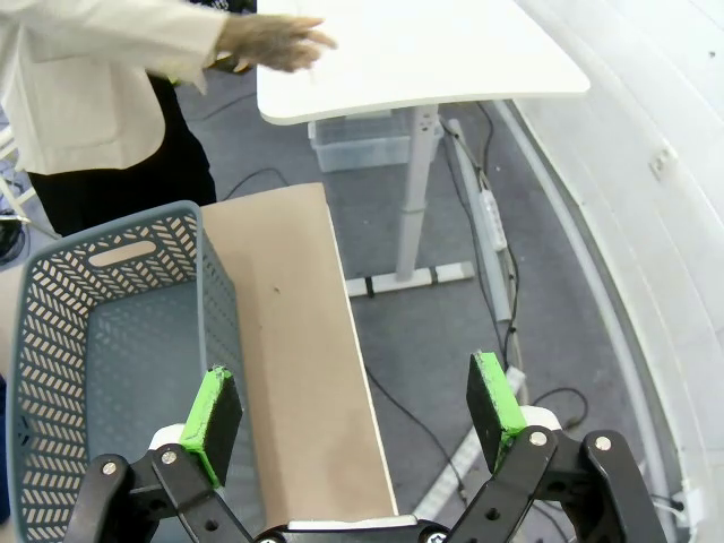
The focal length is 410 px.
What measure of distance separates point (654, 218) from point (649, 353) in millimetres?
475

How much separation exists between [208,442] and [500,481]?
0.075m

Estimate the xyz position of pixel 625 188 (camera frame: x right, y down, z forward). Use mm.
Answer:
(883, -310, 1171)

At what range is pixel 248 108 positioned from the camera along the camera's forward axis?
1.865 m

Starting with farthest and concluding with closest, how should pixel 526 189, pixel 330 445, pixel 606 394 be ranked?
pixel 526 189, pixel 606 394, pixel 330 445

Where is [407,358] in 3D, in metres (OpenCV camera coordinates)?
(0.146, 0.248, 1.303)

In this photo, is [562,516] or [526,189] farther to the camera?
[526,189]

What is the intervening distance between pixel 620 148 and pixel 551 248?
1.590ft

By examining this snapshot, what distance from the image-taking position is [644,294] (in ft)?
3.869

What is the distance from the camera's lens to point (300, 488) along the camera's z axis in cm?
35.4

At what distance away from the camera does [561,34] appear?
122.6cm

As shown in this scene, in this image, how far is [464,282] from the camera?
1.422m

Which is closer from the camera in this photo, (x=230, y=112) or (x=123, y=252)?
(x=123, y=252)

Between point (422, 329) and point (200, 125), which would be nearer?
point (422, 329)

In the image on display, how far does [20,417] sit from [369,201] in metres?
1.459

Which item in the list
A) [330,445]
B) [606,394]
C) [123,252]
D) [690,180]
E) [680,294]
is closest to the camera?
[330,445]

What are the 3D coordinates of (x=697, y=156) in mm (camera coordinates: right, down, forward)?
(892, -330, 801)

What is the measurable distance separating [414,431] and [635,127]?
1177mm

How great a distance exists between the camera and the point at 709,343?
876 millimetres

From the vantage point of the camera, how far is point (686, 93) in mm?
763

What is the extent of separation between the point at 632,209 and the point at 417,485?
1.122 meters

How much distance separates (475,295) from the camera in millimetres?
1397

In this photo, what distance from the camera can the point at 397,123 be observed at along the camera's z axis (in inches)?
65.12
